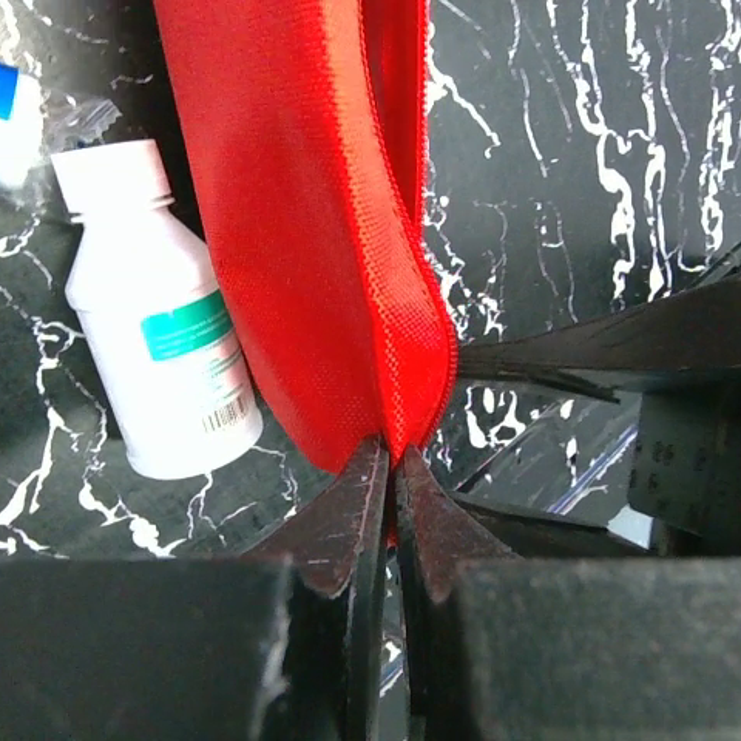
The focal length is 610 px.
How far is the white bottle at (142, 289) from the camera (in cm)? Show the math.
Physical size ≈ 9.9 cm
Edge pixels: (95, 147), (203, 472)
Size in pixels = √((203 - 95)² + (472 - 147)²) = 342 px
Distance = focal length × physical size / size in pixels = 610 × 9.9 / 342 = 17.7 cm
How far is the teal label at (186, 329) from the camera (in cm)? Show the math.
Physical size ≈ 1.3 cm
Edge pixels: (179, 308), (194, 349)
Size in pixels = √((194 - 179)² + (349 - 308)²) = 44 px
Distance = focal length × physical size / size in pixels = 610 × 1.3 / 44 = 18.0 cm
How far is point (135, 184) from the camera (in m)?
0.17
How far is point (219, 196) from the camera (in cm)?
16.3
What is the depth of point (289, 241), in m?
0.14
